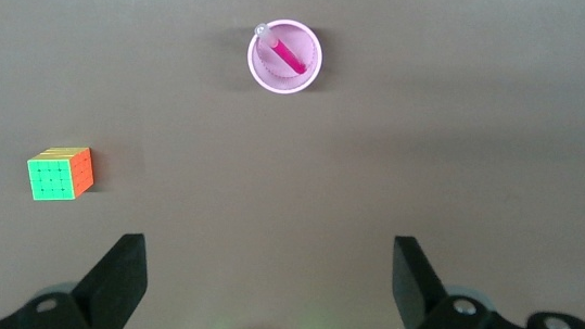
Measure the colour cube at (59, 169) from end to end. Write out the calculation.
Physical size: about 7.7 cm
Opposite edges: (59, 147), (61, 198)
Size in pixels = sqrt((61 - 59)^2 + (198 - 147)^2) = 51 px
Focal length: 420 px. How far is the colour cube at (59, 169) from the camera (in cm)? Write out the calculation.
Distance = focal length * physical size / size in pixels = 420 * 7.7 / 51 = 63.4 cm
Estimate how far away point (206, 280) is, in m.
0.679
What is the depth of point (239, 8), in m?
0.593
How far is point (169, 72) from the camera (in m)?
0.611
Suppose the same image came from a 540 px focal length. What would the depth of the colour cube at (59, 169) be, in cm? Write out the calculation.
Distance = focal length * physical size / size in pixels = 540 * 7.7 / 51 = 81.5 cm
